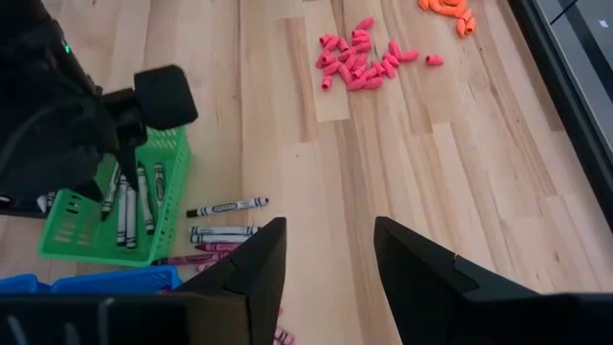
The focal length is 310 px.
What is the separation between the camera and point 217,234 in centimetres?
33.4

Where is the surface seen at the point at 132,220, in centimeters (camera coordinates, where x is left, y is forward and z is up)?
(18.8, 33.9, -5.1)

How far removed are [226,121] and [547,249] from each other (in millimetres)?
385

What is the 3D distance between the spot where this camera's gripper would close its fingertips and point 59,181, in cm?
17.7

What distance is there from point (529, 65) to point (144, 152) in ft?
1.647

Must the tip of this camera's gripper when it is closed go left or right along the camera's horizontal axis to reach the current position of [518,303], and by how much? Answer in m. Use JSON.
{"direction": "right", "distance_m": 0.021}

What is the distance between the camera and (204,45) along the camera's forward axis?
43.5 centimetres

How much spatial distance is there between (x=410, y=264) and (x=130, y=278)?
280 mm

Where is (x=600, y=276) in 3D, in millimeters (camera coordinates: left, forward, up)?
(-297, 309, -102)

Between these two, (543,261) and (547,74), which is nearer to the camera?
(543,261)

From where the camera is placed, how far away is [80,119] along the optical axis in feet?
0.596

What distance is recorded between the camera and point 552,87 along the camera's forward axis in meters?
0.383

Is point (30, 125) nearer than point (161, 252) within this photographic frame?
Yes

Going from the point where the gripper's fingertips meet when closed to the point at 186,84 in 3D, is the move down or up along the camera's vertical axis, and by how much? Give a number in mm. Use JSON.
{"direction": "up", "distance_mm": 86}

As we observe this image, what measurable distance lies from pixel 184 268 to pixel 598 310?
1.124 ft

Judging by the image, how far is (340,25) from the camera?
1.438ft

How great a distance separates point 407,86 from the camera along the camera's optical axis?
0.397 metres

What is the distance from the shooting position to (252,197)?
352mm

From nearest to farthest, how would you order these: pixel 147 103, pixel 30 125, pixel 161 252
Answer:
1. pixel 30 125
2. pixel 147 103
3. pixel 161 252

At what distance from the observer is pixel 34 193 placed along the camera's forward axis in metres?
0.185

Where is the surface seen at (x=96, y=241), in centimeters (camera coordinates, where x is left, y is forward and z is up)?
(22.7, 33.8, -7.4)

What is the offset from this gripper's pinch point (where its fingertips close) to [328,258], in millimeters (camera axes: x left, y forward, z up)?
(-15, 216, -69)

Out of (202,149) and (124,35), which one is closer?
(202,149)

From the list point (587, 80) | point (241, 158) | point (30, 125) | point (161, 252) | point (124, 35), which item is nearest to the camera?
point (30, 125)

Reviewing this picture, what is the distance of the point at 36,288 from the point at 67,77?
198mm

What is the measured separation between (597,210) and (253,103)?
0.408 m

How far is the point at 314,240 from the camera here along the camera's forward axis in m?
0.332
